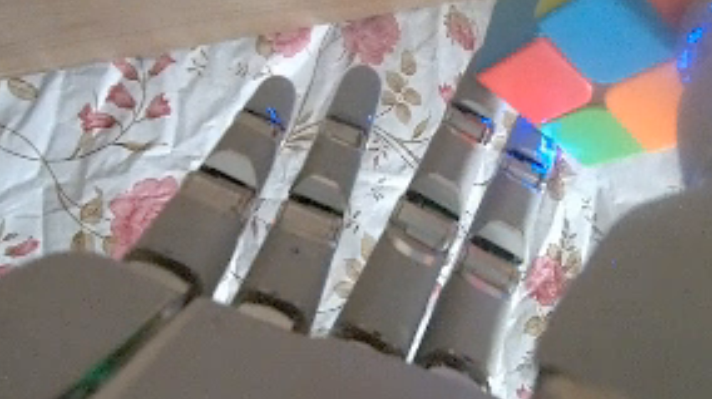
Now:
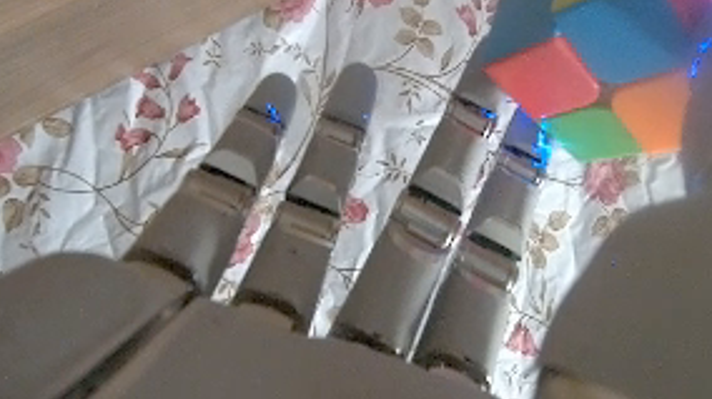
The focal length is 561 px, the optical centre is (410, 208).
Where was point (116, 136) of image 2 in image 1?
[80, 114]
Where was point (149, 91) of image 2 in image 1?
[125, 80]
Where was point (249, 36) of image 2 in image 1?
[237, 56]
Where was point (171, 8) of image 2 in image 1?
[168, 7]
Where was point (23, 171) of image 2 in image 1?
out of view
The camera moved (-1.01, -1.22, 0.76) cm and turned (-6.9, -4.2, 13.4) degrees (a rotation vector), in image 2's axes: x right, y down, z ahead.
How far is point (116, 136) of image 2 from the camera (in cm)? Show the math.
In image 1: (80, 114)
Lens distortion: small, but non-square pixels can throw off triangulation
Depth ≈ 48.7 cm
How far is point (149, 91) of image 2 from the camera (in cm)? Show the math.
In image 1: (125, 80)
Lens distortion: small, but non-square pixels can throw off triangulation
Depth ≈ 49.4 cm
